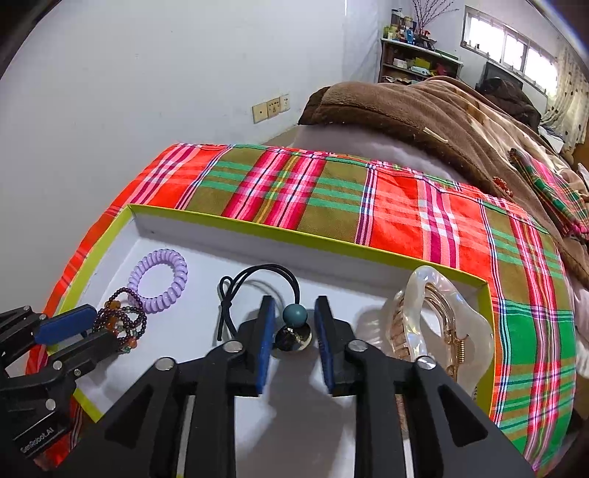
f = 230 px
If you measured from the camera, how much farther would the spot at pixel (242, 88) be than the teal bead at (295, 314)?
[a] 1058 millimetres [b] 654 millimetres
[b] 654 millimetres
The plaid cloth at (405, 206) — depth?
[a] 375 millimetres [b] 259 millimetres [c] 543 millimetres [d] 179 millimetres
[d] 179 millimetres
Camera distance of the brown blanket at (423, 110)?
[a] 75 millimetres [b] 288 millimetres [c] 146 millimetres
[b] 288 millimetres
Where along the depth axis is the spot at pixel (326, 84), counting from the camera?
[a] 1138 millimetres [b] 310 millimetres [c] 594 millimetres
[a] 1138 millimetres
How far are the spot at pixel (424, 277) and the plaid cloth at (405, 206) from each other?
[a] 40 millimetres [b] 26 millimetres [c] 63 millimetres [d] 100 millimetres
[d] 100 millimetres
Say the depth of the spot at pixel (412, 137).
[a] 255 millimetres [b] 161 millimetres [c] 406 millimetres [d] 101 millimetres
[a] 255 millimetres
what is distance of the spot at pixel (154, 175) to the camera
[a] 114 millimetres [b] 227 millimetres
[b] 227 millimetres
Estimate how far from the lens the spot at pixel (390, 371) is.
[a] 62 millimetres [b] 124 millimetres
[a] 62 millimetres
